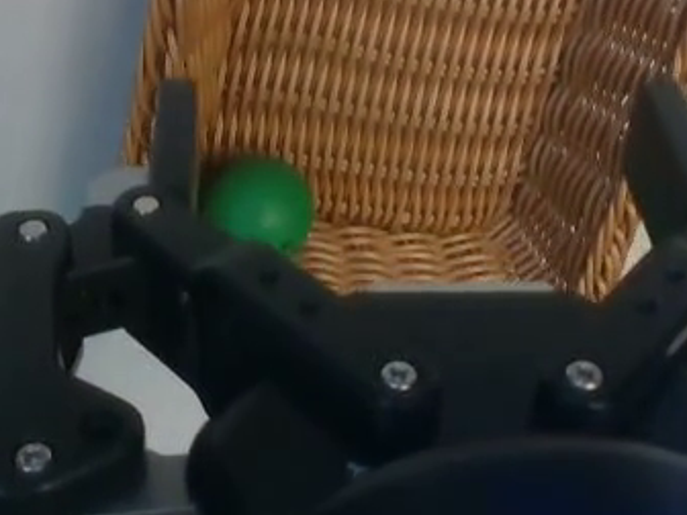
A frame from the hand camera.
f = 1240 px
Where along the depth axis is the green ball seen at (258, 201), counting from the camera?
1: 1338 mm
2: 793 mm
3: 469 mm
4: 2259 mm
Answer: 3
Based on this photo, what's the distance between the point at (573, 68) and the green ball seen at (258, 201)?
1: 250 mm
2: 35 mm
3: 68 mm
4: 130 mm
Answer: 4
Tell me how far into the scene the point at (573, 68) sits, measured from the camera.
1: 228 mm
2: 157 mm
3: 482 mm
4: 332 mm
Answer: 3
